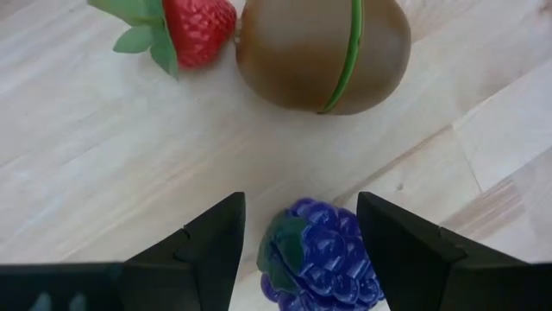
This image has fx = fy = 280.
how far till the fingertips are even with the strawberry at (183,28)
Give it in cm. Digits only.
Answer:
0.8
fingers -> the brown fruit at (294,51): lateral, vertical, depth, in cm?
Answer:
left: 0.5, up: 5.7, back: 0.1
What vertical jog, in the gripper's frame, puts the fingertips in line with the strawberry at (183,28), in cm?
Answer:
up: 6.4
Left/right offset of the strawberry at (183,28) with respect to the end effector, in cm?
Answer:
left: 4.3
